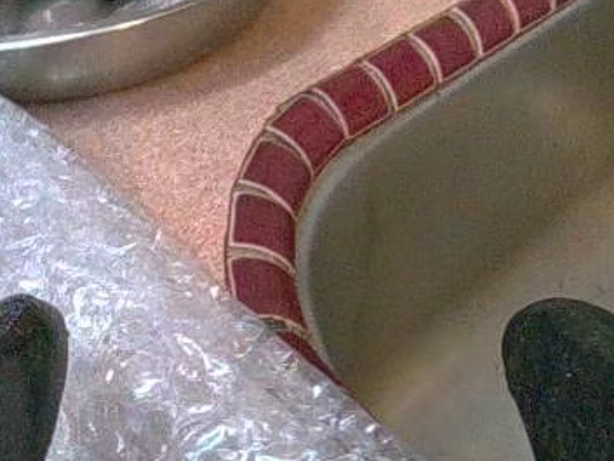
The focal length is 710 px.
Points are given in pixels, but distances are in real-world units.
The vector from the spot at pixel (x=96, y=388) to the spot at pixel (x=580, y=421) has a length of 3 in.
From the viewpoint of this photo, the spot at pixel (x=533, y=265) is 13 in away.
Looking through the camera, the spot at pixel (x=465, y=284) is about 11 in away.
Straight-line distance, the spot at pixel (x=432, y=317) to the spot at pixel (x=533, y=265): 3 in.
Along the camera's viewing axis, the spot at pixel (x=96, y=388) is 4 in out.
The actual distance between the spot at pixel (x=501, y=150) and the spot at pixel (x=159, y=378) is close to 7 in.
The spot at pixel (x=580, y=421) lies at roughly 3 in from the camera.
In camera coordinates, the spot at pixel (x=432, y=317) has a depth of 11 in.
